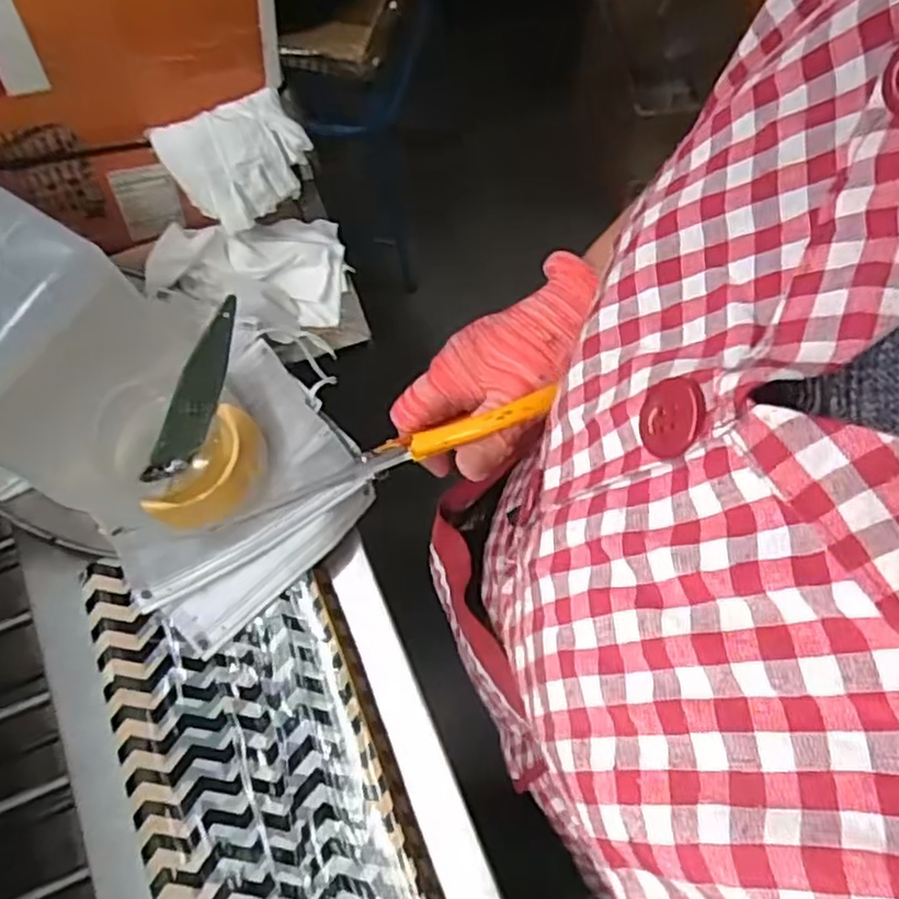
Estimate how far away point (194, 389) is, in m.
0.457
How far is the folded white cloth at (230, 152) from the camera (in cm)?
53.1
